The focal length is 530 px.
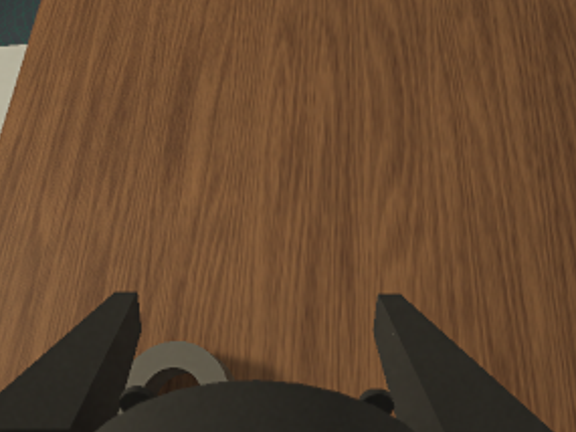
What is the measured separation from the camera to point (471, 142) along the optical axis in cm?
29.9

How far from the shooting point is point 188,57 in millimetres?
361

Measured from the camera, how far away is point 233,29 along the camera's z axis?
1.197ft

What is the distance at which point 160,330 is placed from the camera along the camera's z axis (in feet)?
0.923

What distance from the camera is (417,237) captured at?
11.05 inches

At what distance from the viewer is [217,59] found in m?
0.356

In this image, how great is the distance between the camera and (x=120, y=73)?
366 millimetres
